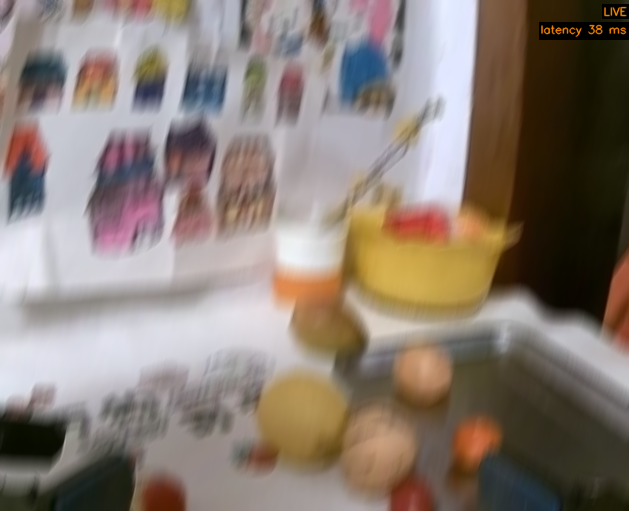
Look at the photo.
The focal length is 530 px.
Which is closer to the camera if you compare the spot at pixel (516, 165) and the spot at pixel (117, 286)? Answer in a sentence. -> Checking the spot at pixel (516, 165) against the spot at pixel (117, 286), the one with less depth is the spot at pixel (117, 286).
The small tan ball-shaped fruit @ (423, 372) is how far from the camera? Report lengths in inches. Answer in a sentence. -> The small tan ball-shaped fruit @ (423, 372) sits 15.8 in from the camera.
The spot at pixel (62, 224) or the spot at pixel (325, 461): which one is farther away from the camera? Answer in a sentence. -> Of the spot at pixel (62, 224) and the spot at pixel (325, 461), the one farther from the camera is the spot at pixel (62, 224).
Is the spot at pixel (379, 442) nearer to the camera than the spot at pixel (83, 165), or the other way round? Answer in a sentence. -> Of the spot at pixel (83, 165) and the spot at pixel (379, 442), the one in front from the camera's view is the spot at pixel (379, 442).
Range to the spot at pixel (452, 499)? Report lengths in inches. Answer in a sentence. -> From the lens, the spot at pixel (452, 499) is about 10.7 in away.
